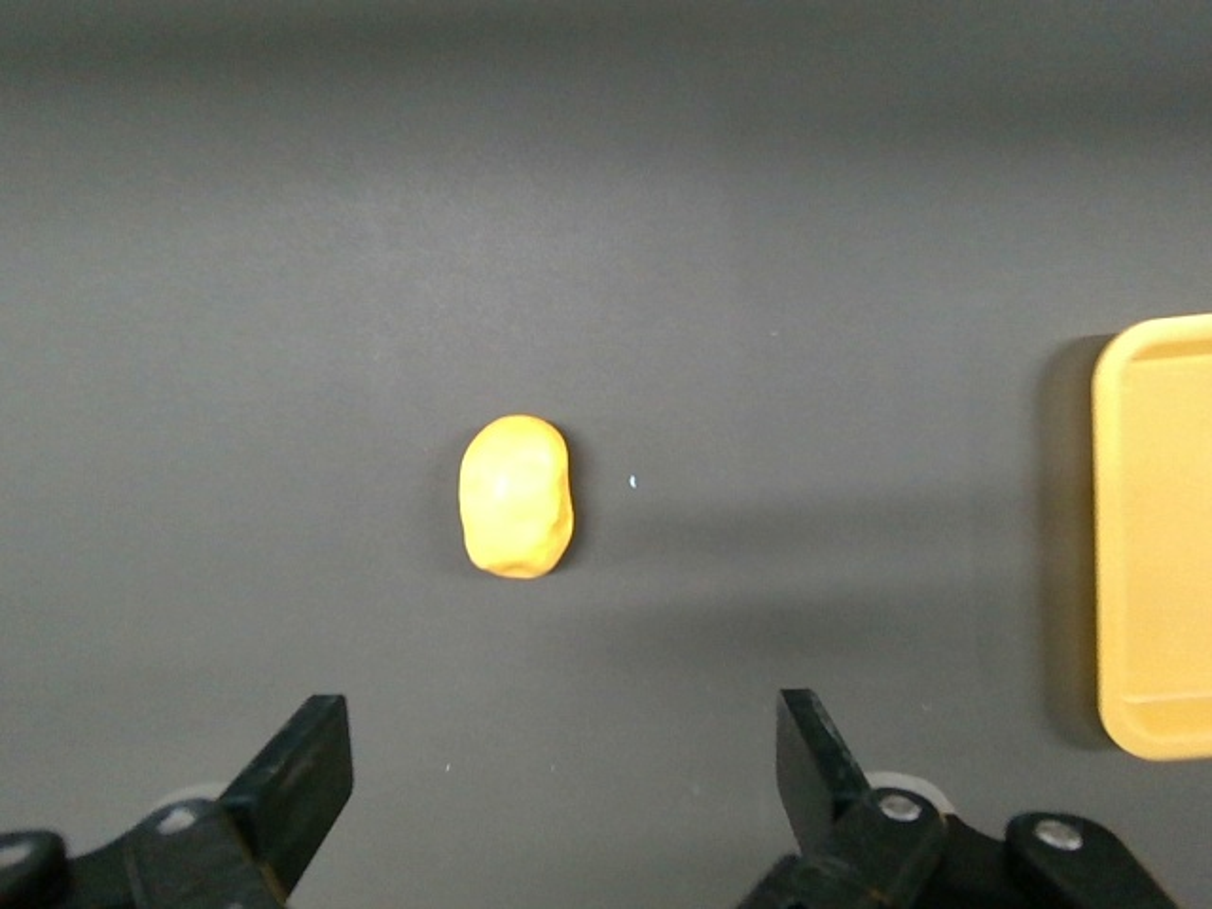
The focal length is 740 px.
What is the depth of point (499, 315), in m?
0.437
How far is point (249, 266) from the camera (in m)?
0.433
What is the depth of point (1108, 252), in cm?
43.3
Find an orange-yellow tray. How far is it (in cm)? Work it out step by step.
Position in the image: (1156, 370)
Edges: (1152, 320), (1152, 758)
Apparent size = 758 - 320 = 438 px
Actual size ~ 26.3 cm
Depth = focal length * actual size / apparent size = 740 * 26.3 / 438 = 44.4 cm
